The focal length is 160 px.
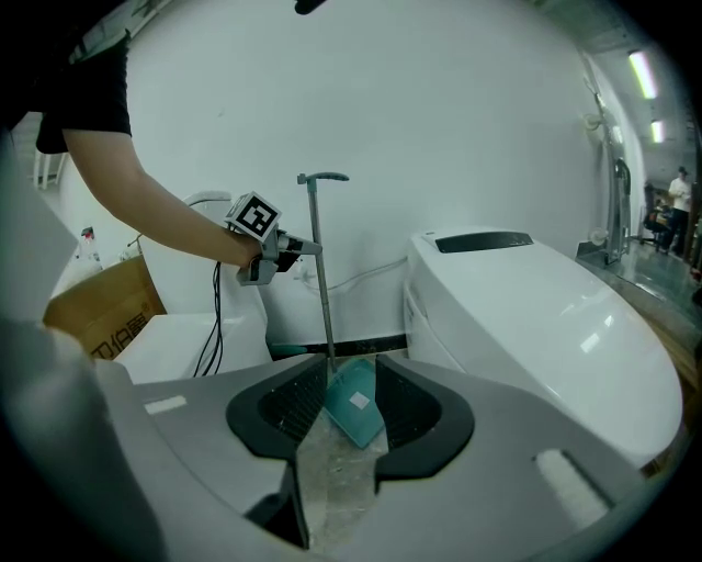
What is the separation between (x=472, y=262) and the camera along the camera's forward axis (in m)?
0.263

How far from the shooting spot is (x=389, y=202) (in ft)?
1.558

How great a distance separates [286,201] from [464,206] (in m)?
0.585

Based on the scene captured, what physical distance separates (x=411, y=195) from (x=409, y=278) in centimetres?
26.9

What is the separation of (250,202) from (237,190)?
0.334 metres

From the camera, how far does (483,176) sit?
1.440 ft

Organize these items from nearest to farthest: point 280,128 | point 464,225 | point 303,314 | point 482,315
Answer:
point 482,315, point 280,128, point 464,225, point 303,314

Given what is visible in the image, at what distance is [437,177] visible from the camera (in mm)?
446

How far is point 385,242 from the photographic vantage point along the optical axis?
1.708ft

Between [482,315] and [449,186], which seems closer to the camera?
[482,315]

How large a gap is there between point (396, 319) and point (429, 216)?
40.5 cm

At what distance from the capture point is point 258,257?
0.884ft

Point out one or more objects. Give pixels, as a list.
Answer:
- white wall (439, 111)

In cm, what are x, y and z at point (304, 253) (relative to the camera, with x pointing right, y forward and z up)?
(-10.0, 33.6, 4.3)

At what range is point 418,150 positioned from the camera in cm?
41.7

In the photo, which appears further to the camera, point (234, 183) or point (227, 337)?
point (234, 183)

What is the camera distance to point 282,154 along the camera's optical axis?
0.411 metres

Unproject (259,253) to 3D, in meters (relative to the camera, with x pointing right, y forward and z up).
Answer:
(-0.163, 0.267, 0.036)
